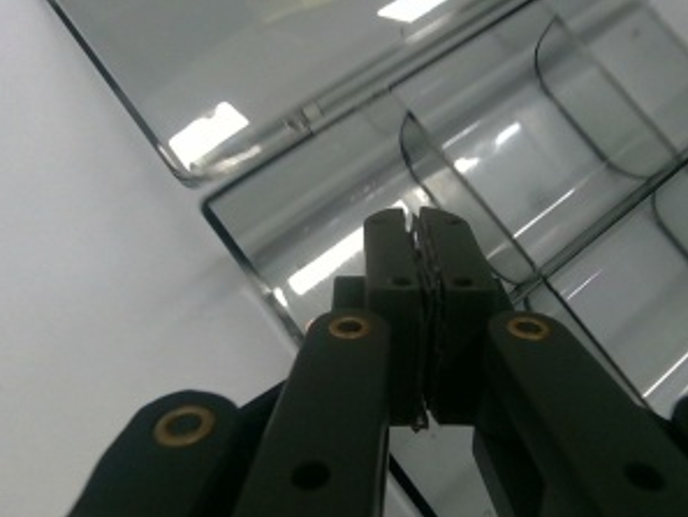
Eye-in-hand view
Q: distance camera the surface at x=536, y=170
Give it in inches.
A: 6.5 in
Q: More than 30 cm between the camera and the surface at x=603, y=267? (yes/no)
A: no
